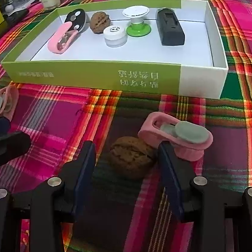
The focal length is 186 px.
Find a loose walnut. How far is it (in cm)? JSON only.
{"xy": [131, 161], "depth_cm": 10.5}
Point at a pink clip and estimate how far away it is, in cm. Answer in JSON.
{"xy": [174, 141], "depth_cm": 11.0}
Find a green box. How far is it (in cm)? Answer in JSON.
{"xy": [96, 75], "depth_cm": 16.2}
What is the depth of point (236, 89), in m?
0.149
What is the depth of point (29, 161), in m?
0.138
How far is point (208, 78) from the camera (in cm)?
13.2
